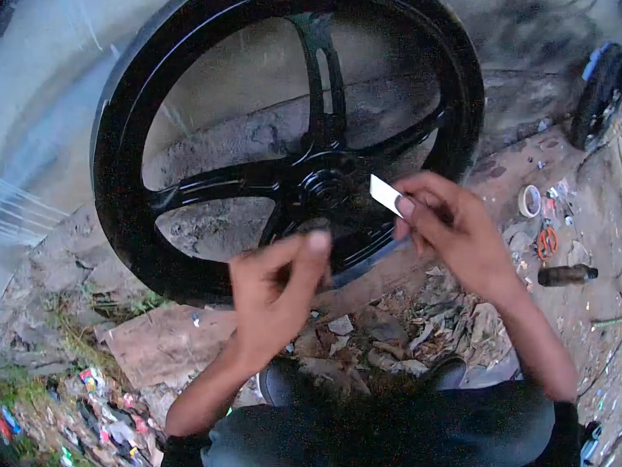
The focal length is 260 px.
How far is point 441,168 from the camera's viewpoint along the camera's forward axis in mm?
326

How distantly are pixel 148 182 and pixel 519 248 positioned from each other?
0.899 metres

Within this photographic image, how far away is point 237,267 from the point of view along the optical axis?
203 mm

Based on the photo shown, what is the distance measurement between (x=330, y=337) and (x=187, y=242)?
0.374m

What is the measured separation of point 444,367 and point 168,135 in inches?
30.11

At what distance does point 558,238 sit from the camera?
1.881 feet

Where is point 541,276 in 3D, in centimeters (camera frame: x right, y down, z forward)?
(73.3, 14.2, 56.0)

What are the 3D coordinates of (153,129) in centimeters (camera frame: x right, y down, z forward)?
(-22.9, -14.7, 29.5)

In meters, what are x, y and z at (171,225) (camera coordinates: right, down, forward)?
(-0.253, -0.013, 0.413)

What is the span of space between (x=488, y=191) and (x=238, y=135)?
620 mm

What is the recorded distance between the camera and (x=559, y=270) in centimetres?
55.3

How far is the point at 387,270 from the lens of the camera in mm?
550

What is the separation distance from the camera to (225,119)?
0.317 meters

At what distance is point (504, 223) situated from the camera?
582mm

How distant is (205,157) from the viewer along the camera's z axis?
1.058 ft

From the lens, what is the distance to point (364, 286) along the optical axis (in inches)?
21.71

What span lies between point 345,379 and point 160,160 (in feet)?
1.895

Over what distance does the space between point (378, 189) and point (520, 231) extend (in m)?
0.647
